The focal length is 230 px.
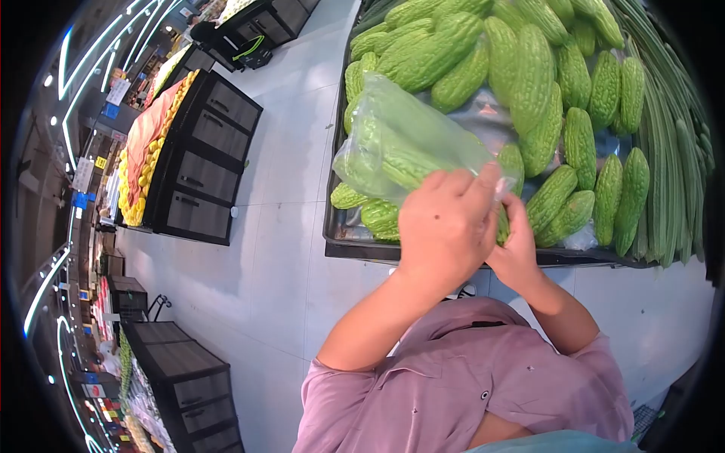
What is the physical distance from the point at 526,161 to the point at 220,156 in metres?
2.234

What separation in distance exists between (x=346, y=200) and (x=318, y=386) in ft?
1.171

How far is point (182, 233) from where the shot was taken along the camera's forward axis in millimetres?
1441

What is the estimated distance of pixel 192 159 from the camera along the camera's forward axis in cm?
146.2

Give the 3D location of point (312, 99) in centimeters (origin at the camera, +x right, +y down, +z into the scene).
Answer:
(-54.0, -125.4, 195.4)

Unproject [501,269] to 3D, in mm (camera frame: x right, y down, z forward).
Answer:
(158, 48, 241)

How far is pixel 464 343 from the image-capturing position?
269 mm

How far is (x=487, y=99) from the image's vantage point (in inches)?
14.19

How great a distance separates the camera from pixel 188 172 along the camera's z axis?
1435 mm

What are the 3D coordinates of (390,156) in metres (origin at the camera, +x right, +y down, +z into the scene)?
(0.030, -0.095, 0.293)

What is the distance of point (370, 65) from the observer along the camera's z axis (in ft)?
1.715

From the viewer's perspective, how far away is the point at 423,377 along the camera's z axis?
223 mm

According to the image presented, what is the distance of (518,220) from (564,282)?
3.907ft

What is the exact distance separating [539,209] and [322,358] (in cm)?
42.7

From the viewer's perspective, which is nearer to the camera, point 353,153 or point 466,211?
point 466,211

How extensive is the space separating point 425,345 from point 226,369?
225.8cm

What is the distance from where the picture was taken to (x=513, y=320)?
32.7cm

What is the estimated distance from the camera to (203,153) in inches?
62.04

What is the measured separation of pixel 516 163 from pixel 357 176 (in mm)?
277
